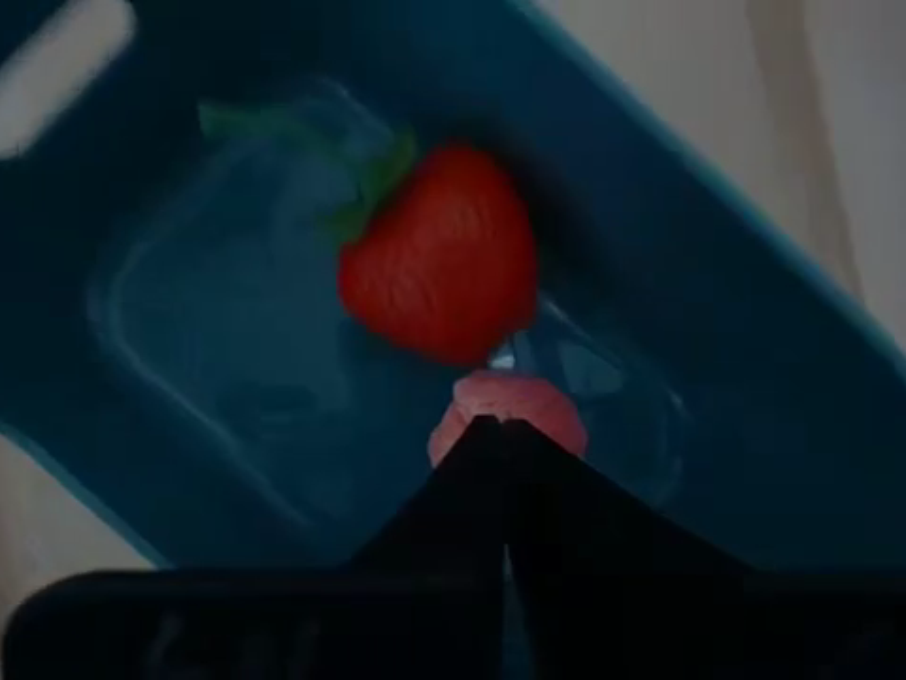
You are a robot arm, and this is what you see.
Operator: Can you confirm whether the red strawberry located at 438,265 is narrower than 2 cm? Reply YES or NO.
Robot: NO
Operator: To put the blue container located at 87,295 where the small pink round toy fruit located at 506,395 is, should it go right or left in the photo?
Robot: right
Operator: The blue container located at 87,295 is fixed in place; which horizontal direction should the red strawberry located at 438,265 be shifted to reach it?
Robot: left
